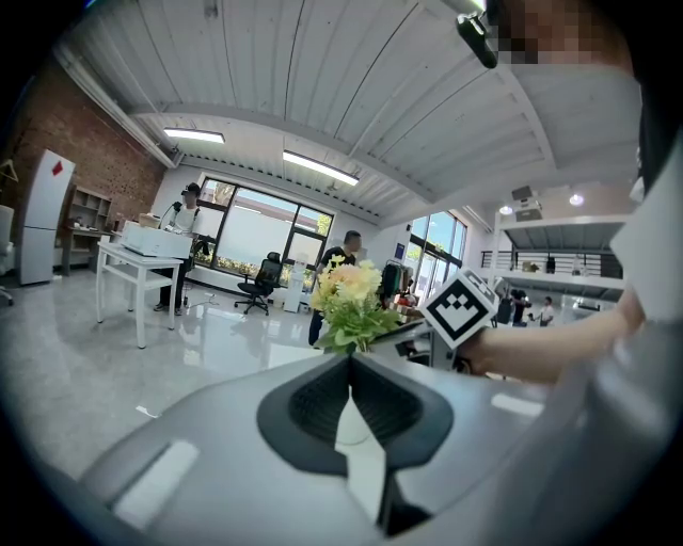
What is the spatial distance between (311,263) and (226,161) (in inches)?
126.40

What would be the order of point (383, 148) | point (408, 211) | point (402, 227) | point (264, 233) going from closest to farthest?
point (383, 148)
point (408, 211)
point (264, 233)
point (402, 227)

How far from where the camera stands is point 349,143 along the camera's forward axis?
1895mm

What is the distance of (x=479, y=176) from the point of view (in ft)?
5.379

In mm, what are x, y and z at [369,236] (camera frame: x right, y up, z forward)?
(640, 997, 4211)

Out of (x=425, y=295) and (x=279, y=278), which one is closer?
(x=279, y=278)

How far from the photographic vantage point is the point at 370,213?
4.103 meters

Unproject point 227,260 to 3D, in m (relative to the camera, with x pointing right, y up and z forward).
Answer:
(-2.842, 0.304, 3.361)

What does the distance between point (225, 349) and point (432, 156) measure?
342.4 centimetres

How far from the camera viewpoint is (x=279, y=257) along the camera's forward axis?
10.041 ft

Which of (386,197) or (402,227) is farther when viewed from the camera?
(402,227)

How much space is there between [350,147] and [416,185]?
121.1 cm

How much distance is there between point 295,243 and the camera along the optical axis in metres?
3.870

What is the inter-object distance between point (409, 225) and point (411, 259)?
1.059 meters

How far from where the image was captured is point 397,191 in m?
2.809

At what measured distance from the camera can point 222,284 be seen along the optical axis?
3079mm

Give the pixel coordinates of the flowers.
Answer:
[347,299]

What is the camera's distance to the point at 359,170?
2.476m
